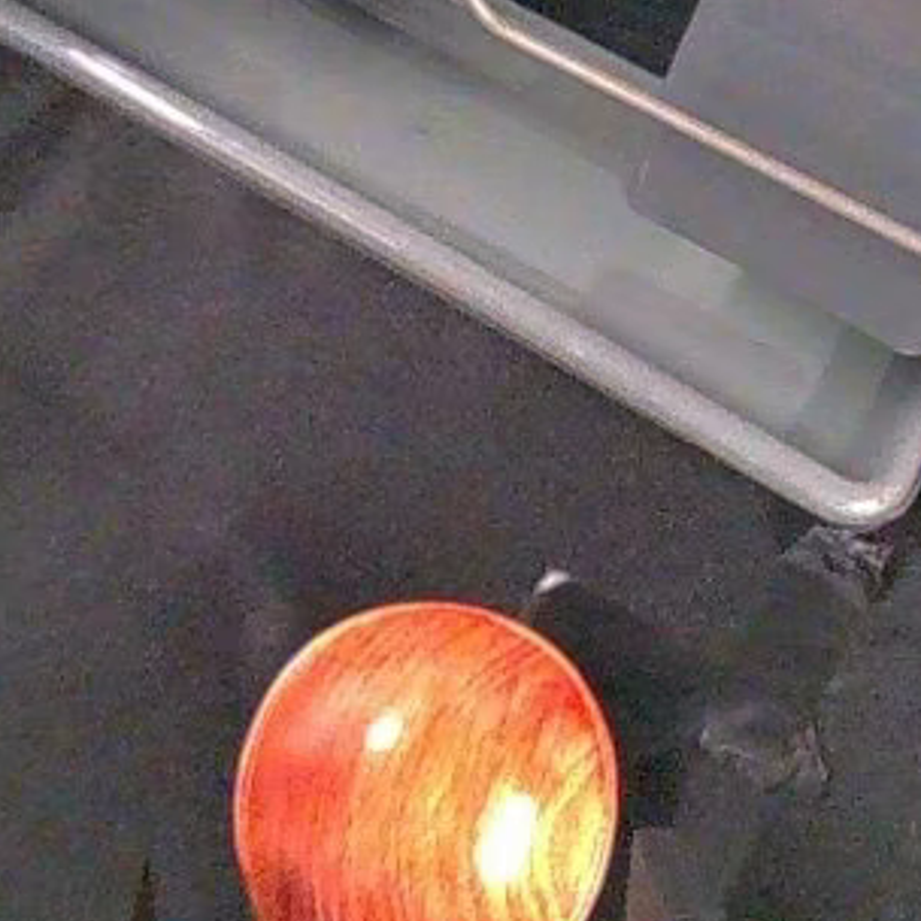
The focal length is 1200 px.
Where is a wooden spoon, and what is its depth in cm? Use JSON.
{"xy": [422, 810], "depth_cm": 19.9}
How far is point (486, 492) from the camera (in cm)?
23.8
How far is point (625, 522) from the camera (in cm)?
23.6
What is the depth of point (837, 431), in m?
0.23
